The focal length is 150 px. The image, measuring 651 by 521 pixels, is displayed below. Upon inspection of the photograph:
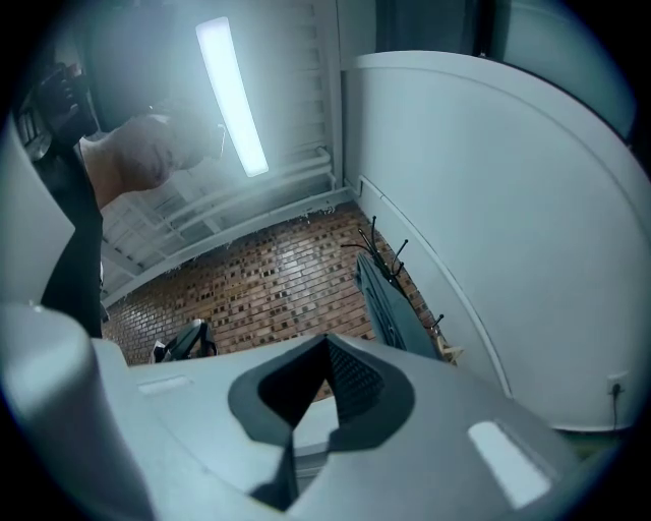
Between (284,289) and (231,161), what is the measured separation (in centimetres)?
139.4

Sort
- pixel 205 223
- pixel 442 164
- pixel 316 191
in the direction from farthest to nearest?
pixel 316 191, pixel 205 223, pixel 442 164

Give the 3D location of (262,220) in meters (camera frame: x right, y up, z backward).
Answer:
(-0.696, 0.421, -1.540)

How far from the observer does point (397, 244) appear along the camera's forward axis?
4.118ft

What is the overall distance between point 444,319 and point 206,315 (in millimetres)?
1950

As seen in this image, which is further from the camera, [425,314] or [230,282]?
[230,282]

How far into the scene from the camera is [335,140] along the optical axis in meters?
1.32

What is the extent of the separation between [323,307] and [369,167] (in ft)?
4.09

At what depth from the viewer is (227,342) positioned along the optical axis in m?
1.02

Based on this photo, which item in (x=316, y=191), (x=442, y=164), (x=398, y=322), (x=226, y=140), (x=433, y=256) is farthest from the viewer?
(x=316, y=191)

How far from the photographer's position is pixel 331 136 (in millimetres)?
1310

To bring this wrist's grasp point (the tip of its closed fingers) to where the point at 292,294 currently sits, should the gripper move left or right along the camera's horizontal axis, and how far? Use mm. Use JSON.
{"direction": "left", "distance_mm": 281}

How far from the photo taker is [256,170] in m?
1.08

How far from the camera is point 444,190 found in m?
0.67

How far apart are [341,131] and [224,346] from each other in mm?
2196

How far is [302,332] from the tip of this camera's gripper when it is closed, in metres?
1.07

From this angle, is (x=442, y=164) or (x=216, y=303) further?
(x=216, y=303)

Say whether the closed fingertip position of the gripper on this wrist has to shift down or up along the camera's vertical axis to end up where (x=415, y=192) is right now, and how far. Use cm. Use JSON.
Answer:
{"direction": "up", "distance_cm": 48.6}

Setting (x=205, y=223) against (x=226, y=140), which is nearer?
(x=226, y=140)

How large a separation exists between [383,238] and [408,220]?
0.42 meters

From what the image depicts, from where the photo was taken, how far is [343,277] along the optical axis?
1.25 m

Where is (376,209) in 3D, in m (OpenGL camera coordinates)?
(0.457, 0.475, -1.365)

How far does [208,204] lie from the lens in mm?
1305

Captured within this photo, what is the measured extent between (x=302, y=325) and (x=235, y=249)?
1.06 m

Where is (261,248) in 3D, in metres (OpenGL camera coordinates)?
(-0.659, 0.109, -1.455)

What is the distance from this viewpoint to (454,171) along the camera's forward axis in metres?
0.56

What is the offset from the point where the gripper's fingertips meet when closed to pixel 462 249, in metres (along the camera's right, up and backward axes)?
(0.740, 0.107, -0.575)
